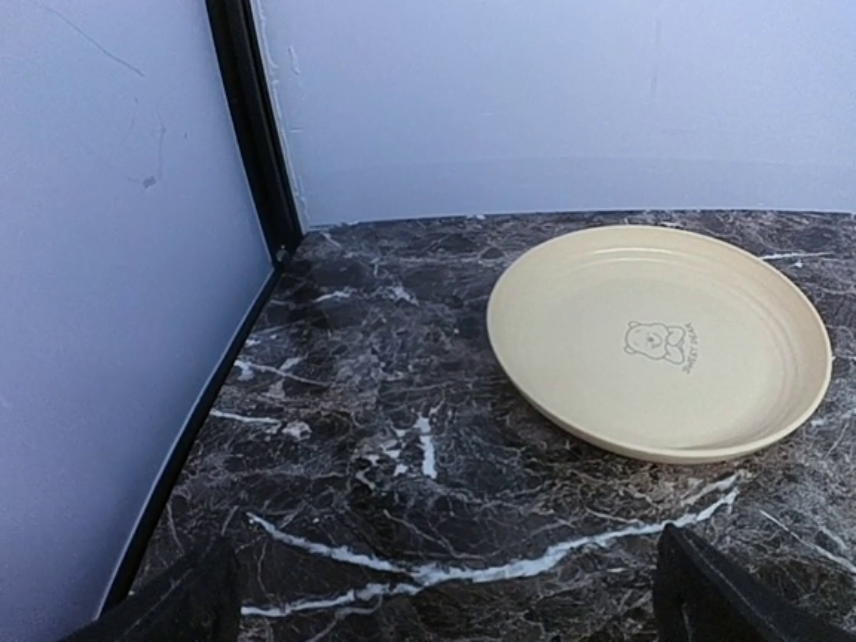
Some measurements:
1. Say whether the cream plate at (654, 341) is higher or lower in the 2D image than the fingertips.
Higher.
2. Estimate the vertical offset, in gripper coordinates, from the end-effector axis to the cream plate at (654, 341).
Down: 48 mm.
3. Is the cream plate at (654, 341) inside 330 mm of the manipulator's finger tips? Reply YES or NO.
YES.
